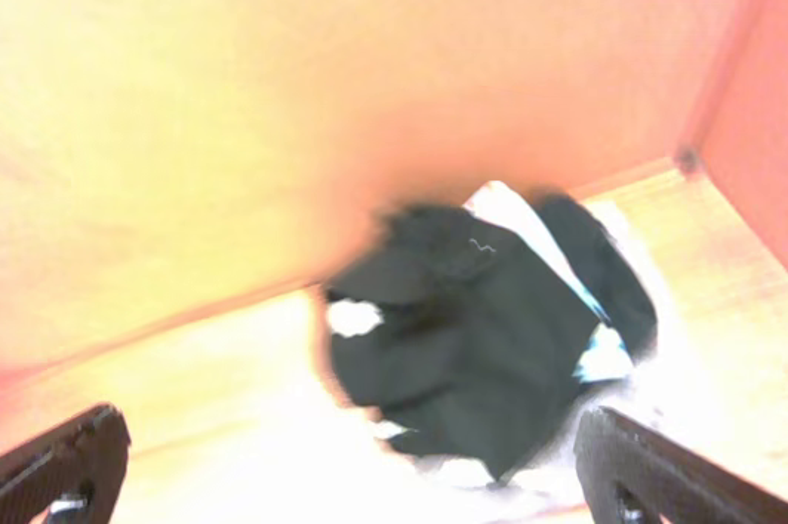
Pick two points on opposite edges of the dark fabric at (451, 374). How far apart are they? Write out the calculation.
True size ≈ 21.5 cm
Opposite edges: (413, 453), (518, 238)
Size in pixels = √((518 − 413)² + (453 − 238)²) = 239 px
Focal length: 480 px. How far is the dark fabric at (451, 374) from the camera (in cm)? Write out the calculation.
Depth = focal length × true size / size in pixels = 480 × 21.5 / 239 = 43.2 cm
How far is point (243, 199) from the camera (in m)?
0.509
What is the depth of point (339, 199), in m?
0.543
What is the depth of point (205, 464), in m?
0.567
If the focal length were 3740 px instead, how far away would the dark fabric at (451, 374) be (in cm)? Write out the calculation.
Depth = focal length × true size / size in pixels = 3740 × 21.5 / 239 = 336.4 cm
